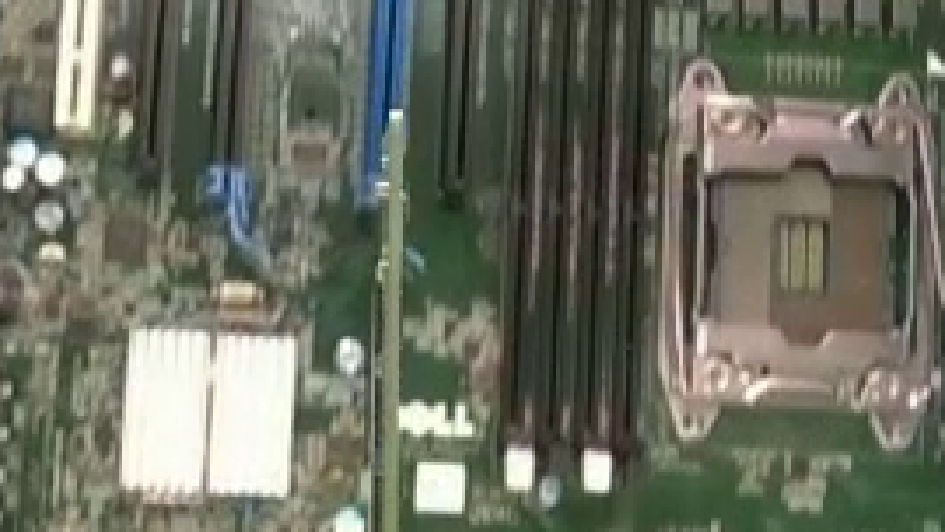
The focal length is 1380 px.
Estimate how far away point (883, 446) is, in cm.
37.3
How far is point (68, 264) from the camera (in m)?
0.370
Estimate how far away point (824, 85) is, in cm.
38.2
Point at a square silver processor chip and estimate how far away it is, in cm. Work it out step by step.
Pixel: (803, 295)
Endpoints: (802, 406), (817, 102)
Size in pixels = √((817 − 802)² + (406 − 102)²) = 304 px
Physical size ≈ 8.4 cm
Distance from the camera = focal length × physical size / size in pixels = 1380 × 8.4 / 304 = 38.1 cm
